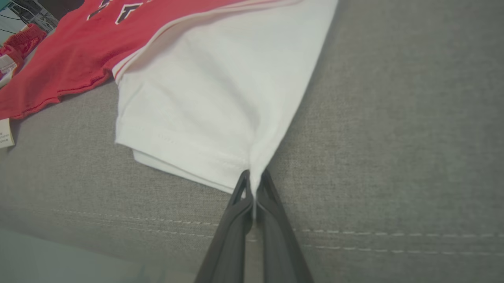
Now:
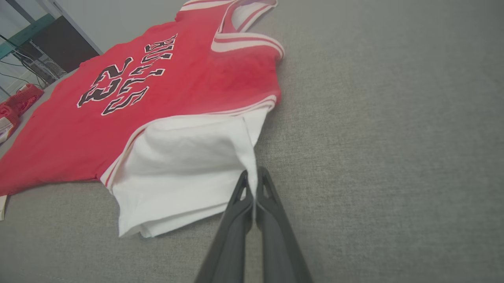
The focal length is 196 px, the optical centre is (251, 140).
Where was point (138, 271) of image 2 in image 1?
[181, 191]
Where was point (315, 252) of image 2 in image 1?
[446, 148]
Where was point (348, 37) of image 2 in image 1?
out of view
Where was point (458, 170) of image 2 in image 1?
out of view
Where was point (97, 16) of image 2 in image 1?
out of view
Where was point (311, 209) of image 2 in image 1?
[434, 97]
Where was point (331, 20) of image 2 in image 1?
out of view
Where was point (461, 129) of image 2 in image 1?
out of view
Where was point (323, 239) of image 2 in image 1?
[456, 131]
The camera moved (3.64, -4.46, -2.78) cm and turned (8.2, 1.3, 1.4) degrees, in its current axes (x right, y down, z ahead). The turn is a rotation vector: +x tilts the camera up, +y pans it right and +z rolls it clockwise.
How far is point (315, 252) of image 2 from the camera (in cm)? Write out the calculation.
Same point in image 1: (446, 148)
Lens distortion: too large to triangulate
Estimated depth ≈ 9.6 cm
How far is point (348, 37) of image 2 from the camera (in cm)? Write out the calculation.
Same point in image 1: out of view, so can't triangulate
Estimated depth ≈ 16.1 cm
